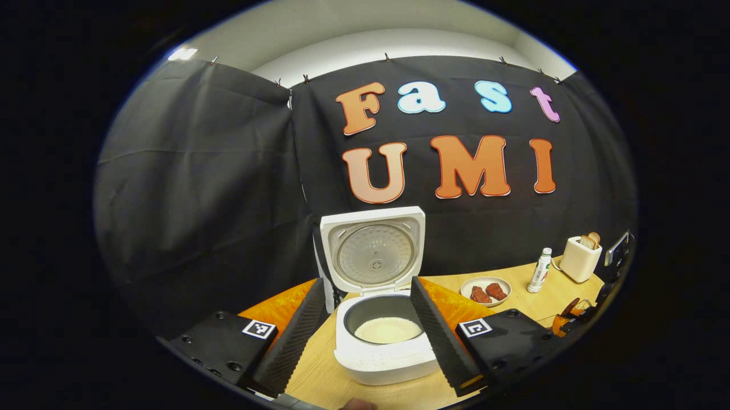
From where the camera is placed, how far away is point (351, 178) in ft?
2.935

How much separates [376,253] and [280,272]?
1.922ft

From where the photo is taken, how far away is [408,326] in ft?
1.308

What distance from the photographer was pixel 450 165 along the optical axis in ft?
2.294

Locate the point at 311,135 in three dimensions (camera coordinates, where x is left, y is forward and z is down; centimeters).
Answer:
(31.3, 93.2, -46.8)

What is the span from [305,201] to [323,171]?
0.222m

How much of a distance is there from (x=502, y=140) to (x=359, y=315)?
0.920 metres

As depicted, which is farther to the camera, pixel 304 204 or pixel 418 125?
pixel 304 204

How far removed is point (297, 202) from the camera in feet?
3.058

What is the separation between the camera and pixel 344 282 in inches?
17.48

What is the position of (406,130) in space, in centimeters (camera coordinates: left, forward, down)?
(-18.2, 74.7, -39.9)

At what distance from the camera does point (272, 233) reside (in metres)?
0.739

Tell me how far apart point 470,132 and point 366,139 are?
48.8 cm

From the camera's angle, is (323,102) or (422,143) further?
(323,102)

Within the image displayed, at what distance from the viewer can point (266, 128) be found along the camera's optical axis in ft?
2.456

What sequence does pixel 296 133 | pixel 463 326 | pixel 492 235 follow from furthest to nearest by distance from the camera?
1. pixel 296 133
2. pixel 492 235
3. pixel 463 326

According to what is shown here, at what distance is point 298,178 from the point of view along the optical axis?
956 mm
